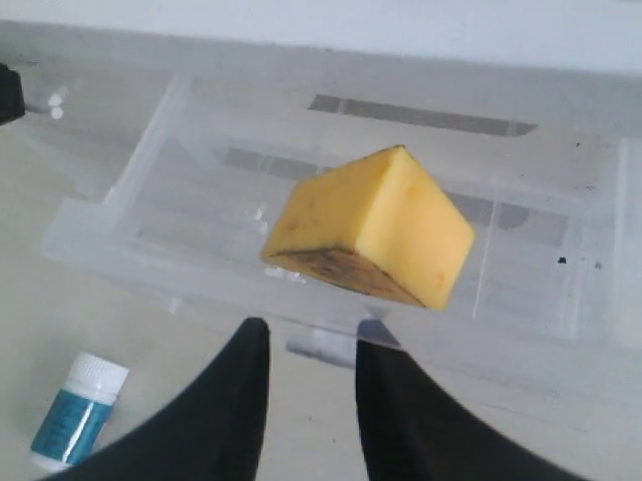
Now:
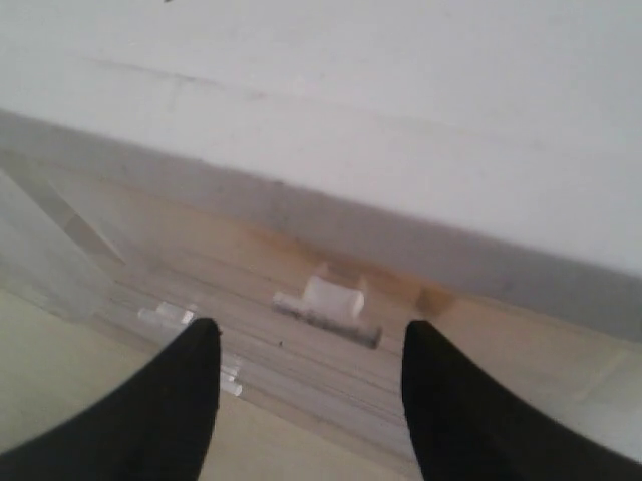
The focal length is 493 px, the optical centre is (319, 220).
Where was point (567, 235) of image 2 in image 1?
[550, 58]
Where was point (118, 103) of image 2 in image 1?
[229, 22]
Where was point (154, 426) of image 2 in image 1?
on the gripper
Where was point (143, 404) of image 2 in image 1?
on the gripper
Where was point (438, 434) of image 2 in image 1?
on the gripper
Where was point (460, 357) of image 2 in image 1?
on the gripper
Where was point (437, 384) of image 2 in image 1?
on the gripper
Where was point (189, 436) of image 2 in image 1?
on the gripper
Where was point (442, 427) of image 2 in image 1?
on the gripper
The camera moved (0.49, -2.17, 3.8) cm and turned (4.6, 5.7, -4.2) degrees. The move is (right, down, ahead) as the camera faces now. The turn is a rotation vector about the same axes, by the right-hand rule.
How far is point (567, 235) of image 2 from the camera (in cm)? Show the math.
In image 1: (550, 58)
Lens distortion: small
Without the rotation = (550, 58) rotated by (-4.6, -5.7, 4.2) degrees = (498, 121)
Parallax in y = 121 − 235 = -114 px
Pixels from centre = 121 − 220 = -99 px
Depth = (focal length × move down − pixels from centre × move ahead) ÷ parallax = (493 × (-2.17) − (-99) × 3.8) ÷ (-114) = (-1069.81 − (-376.2)) ÷ (-114) = -693.61 ÷ (-114) = 6.1 cm
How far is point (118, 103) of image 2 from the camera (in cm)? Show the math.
In image 1: (229, 22)
Lens distortion: small
Without the rotation = (229, 22) rotated by (-4.6, -5.7, 4.2) degrees = (194, 55)
Parallax in x = 194 − 118 = 76 px
Pixels from centre = 194 − 319 = -125 px
Depth = (focal length × move right − pixels from centre × move ahead) ÷ parallax = (493 × 0.49 − (-125) × 3.8) ÷ 76 = (241.57 − (-475)) ÷ 76 = 716.57 ÷ 76 = 9.4 cm
